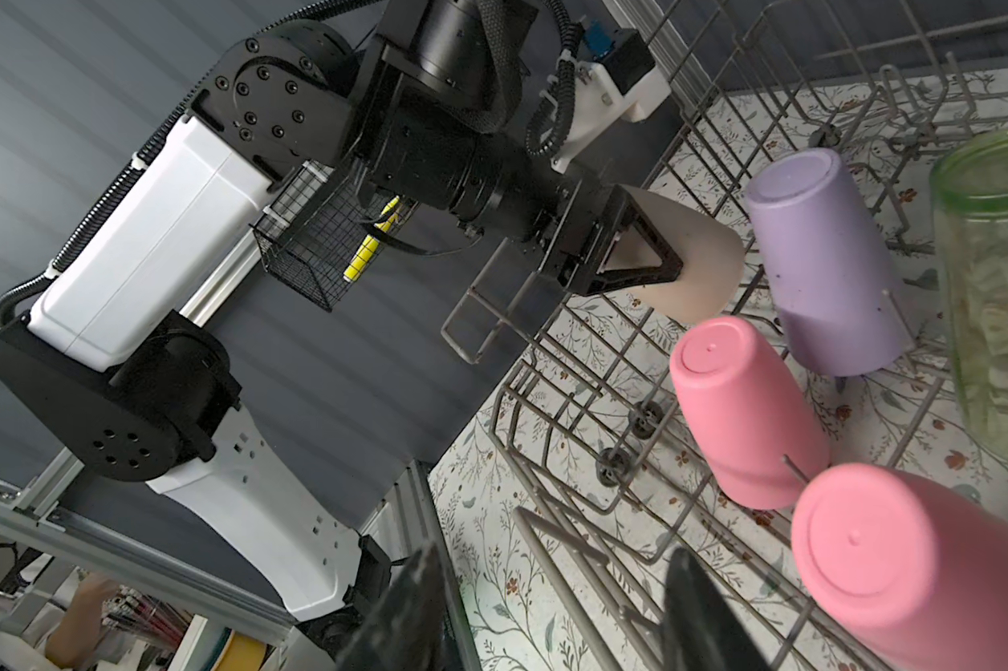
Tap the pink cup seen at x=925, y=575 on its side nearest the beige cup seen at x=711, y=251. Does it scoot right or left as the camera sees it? right
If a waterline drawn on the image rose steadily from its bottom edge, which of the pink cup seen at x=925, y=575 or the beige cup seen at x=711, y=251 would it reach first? the pink cup
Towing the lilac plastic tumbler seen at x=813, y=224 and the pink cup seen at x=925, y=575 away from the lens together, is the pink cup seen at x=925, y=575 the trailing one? yes
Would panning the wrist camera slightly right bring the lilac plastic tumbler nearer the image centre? yes
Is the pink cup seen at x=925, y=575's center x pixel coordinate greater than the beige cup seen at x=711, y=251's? yes
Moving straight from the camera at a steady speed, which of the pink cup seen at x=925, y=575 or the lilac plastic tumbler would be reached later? the lilac plastic tumbler
